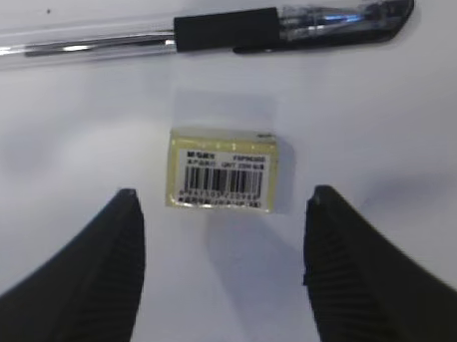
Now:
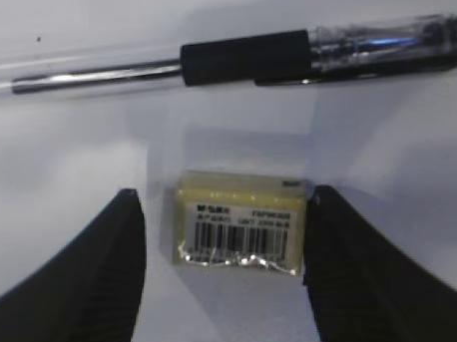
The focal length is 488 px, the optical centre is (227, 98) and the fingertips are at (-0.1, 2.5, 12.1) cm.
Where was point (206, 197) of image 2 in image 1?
[194, 145]
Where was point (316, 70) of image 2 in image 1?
[283, 39]
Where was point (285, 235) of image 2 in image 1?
[261, 176]
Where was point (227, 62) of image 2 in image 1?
[213, 30]
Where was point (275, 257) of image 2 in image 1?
[252, 196]
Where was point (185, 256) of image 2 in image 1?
[175, 201]
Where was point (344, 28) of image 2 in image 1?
[305, 6]
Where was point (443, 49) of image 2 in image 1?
[380, 24]
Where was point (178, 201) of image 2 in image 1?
[170, 149]
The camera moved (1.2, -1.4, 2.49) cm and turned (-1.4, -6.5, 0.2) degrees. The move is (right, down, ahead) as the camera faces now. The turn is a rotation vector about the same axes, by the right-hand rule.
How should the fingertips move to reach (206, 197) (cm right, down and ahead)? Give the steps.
Same point in image 1: (194, 145)
Lens distortion: small
With the camera's turn undone = (194, 145) rotated by (1.4, 6.5, -0.2) degrees = (250, 133)
Shift in y = 133 − 197 = -64 px
Pixels from centre = 133 − 98 = 35 px
Depth = (focal length × move down − pixels from centre × move ahead) / shift = (488 × (-1.4) − 35 × 2.49) / (-64) = (-683.2 − 87.15) / (-64) = -770.35 / (-64) = 12.0 cm
Right of the camera = (x − centre x) × depth / focal length = (206 − 227) × 12.0 / 488 = -0.5 cm
Down from the camera = (y − centre y) × depth / focal length = (197 − 98) × 12.0 / 488 = 2.4 cm
From the fingertips = (right, down, depth) − fingertips = (-0.5, 2.4, 12.0) − (-0.1, 2.5, 12.1) = (-0.4, -0.1, -0.1) cm
Between the fingers? yes
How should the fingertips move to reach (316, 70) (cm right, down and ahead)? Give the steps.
Same point in image 1: (283, 39)
Lens distortion: small
With the camera's turn undone = (283, 39) rotated by (1.4, 6.5, -0.2) degrees = (340, 25)
Shift in y = 25 − 70 = -45 px
Pixels from centre = 25 − 98 = -73 px
Depth = (focal length × move down − pixels from centre × move ahead) / shift = (488 × (-1.4) − (-73) × 2.49) / (-45) = (-683.2 − (-181.77)) / (-45) = -501.43 / (-45) = 11.1 cm
Right of the camera = (x − centre x) × depth / focal length = (316 − 227) × 11.1 / 488 = 2.0 cm
Down from the camera = (y − centre y) × depth / focal length = (70 − 98) × 11.1 / 488 = -0.6 cm
From the fingertips = (right, down, depth) − fingertips = (2.0, -0.6, 11.1) − (-0.1, 2.5, 12.1) = (2.1, -3.1, -1.0) cm
Between the fingers? no
